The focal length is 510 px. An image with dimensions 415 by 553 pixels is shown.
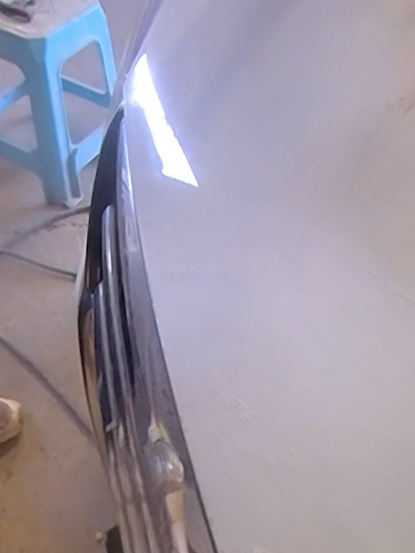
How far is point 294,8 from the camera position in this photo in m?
0.525

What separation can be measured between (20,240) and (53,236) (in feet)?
0.303

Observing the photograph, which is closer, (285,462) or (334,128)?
(285,462)

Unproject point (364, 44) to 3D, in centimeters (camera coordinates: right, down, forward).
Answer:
(11.7, -17.3, 40.4)

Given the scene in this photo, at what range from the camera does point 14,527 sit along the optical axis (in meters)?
1.017

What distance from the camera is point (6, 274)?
140.0cm

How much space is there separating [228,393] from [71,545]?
91.9 cm

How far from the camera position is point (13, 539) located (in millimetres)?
1000

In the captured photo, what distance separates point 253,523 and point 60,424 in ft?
3.228

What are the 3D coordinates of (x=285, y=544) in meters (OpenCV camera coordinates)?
(0.035, 0.120, 0.224)

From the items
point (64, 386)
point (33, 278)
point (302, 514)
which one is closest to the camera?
point (302, 514)

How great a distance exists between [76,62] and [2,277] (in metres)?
0.772

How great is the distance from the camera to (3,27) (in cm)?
124.9

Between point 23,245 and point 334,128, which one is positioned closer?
point 334,128

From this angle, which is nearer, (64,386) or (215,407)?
(215,407)

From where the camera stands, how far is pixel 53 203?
5.039 feet

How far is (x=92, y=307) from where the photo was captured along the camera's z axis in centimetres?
48.8

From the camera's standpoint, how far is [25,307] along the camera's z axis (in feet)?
4.340

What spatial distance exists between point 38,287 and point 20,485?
53.2 centimetres

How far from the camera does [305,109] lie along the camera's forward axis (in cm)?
49.2

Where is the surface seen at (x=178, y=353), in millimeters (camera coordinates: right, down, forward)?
(-17, 45, 292)

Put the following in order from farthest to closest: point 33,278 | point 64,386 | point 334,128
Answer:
point 33,278 > point 64,386 > point 334,128

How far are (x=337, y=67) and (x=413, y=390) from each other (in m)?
0.301
